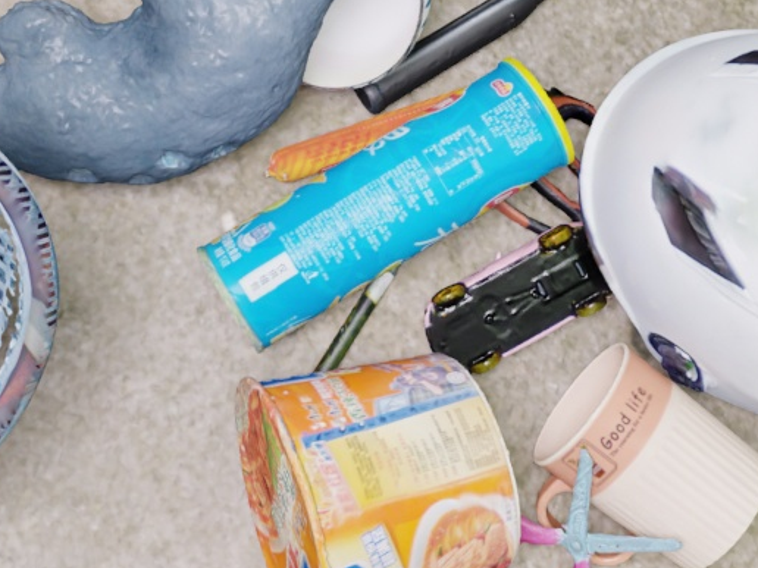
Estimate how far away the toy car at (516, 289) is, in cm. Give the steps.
Opposite edges: (429, 348), (594, 259)
Real size across the line of sight ≈ 11.0 cm
Apparent size = √((594 − 429)² + (348 − 259)²) = 187 px
Focal length ≈ 1350 px
Distance from the camera = focal length × real size / apparent size = 1350 × 11.0 / 187 = 79.4 cm
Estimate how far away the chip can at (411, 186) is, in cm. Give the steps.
Opposite edges: (225, 296), (552, 100)
Real size across the line of sight ≈ 21.5 cm
Apparent size = √((552 − 225)² + (296 − 100)²) = 381 px
Distance from the camera = focal length × real size / apparent size = 1350 × 21.5 / 381 = 76.2 cm
